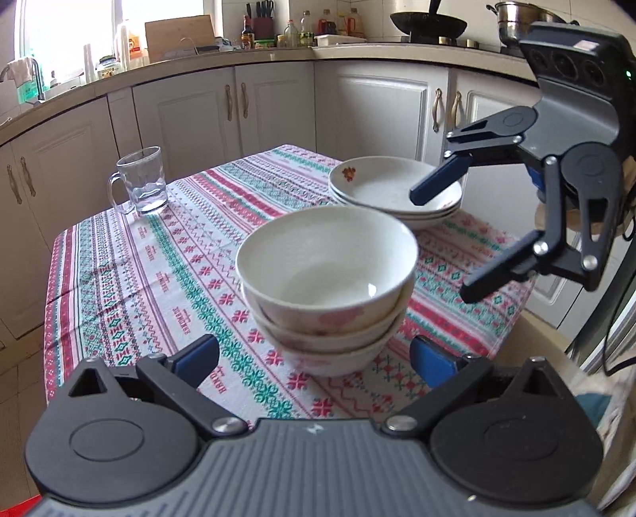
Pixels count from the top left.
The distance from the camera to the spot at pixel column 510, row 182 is 70.9 cm.
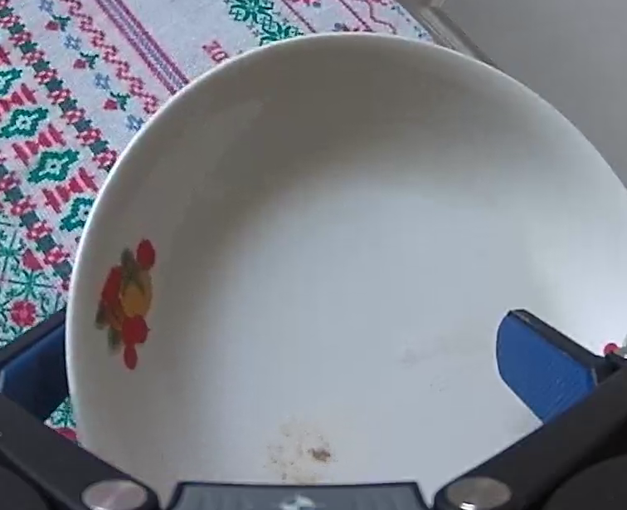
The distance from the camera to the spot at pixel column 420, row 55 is 17.6 cm.
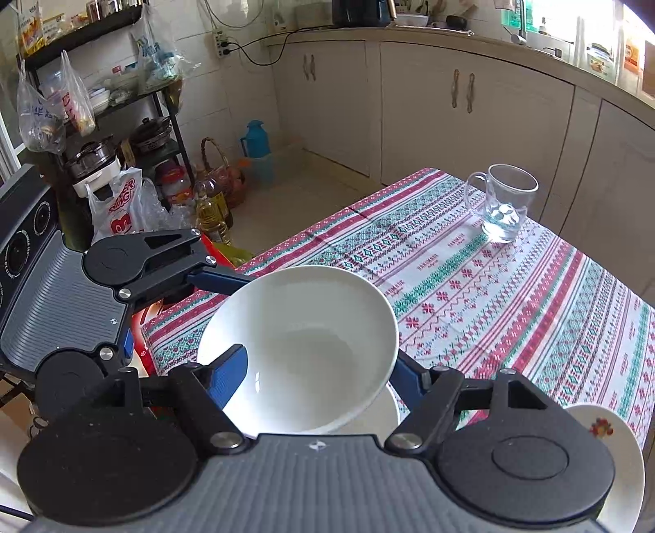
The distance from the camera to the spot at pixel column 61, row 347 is 11.1 cm.
